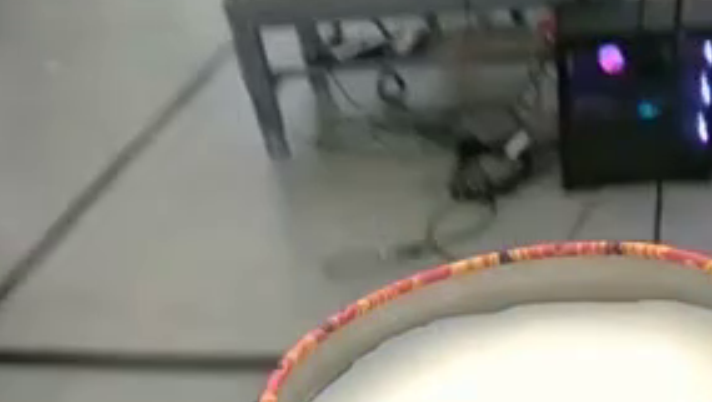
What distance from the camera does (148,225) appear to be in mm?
2593

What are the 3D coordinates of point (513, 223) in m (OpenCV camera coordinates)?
(0.442, 0.064, 2.235)

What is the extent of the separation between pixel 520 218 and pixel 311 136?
952mm

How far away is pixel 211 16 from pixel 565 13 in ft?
7.755

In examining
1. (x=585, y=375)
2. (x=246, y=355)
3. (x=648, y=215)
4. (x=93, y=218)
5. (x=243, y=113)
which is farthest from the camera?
(x=243, y=113)

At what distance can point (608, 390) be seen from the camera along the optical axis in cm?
8.9

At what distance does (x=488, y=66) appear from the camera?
9.463ft

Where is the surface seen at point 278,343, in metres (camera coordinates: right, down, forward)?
(-0.186, 0.351, 1.989)

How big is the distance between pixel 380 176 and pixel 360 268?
48.7 centimetres

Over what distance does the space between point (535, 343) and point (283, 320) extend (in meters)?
1.993

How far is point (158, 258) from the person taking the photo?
241.7cm

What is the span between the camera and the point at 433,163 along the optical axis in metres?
2.603

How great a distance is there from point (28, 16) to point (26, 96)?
1056mm

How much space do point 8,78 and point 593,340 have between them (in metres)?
4.118

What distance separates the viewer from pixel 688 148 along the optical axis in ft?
7.252

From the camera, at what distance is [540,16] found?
254.0 centimetres

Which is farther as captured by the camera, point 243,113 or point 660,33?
point 243,113

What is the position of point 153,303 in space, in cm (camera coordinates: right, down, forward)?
(-54.2, 28.2, 223.6)

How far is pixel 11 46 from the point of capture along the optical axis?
4254 millimetres

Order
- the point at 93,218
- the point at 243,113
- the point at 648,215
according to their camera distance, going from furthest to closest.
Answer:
the point at 243,113 → the point at 93,218 → the point at 648,215

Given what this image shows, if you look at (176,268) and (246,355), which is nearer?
(246,355)

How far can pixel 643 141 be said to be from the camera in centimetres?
222.5

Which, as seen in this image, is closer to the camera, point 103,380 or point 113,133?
point 103,380
